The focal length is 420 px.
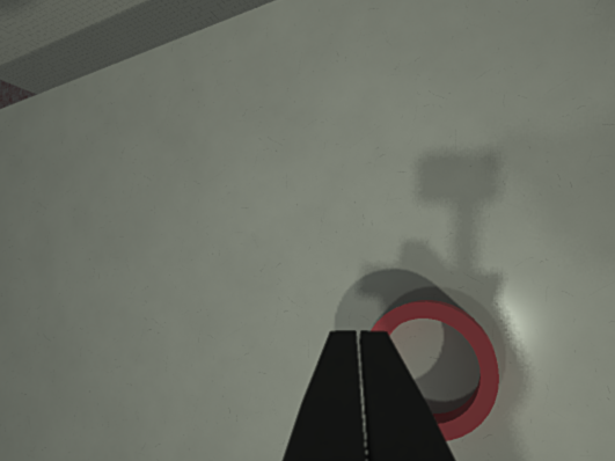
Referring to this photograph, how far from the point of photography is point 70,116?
51.1 cm

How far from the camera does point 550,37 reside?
0.314 meters

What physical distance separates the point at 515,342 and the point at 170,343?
31.7cm

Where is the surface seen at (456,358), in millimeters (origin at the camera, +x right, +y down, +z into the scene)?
(117, 100, 319)

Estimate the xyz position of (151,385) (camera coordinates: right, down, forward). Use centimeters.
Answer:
(-15.6, 15.5, 42.9)

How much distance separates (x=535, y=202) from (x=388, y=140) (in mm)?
128

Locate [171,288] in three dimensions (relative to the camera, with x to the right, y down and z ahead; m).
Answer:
(-0.136, 0.059, 0.430)

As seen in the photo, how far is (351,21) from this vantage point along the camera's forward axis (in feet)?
1.251

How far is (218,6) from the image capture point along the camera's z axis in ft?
2.069

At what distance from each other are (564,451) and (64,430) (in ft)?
1.586

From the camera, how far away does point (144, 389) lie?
0.431 m

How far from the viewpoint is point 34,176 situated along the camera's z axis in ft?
1.719

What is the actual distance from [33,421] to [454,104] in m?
0.553

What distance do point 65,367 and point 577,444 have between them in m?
0.494

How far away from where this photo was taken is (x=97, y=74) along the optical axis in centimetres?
50.0

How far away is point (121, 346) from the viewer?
0.448 m

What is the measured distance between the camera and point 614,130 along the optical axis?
0.956ft
